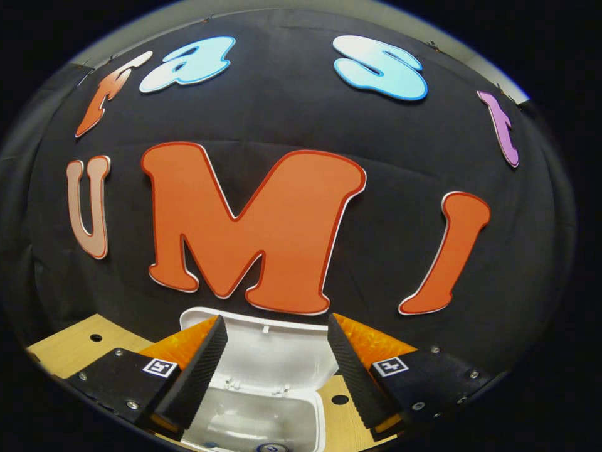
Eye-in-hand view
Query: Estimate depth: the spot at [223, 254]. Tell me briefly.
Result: The camera is separated from the spot at [223, 254] by 0.269 meters.
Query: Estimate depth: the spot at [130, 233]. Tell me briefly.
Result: The camera is separated from the spot at [130, 233] by 0.266 meters.
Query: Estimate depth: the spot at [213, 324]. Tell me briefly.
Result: The camera is separated from the spot at [213, 324] by 0.117 meters.
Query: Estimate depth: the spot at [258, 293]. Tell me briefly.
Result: The camera is separated from the spot at [258, 293] by 0.288 meters.
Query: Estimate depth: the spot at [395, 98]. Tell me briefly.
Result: The camera is separated from the spot at [395, 98] by 0.224 meters.
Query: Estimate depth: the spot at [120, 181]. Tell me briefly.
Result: The camera is separated from the spot at [120, 181] by 0.237 meters.
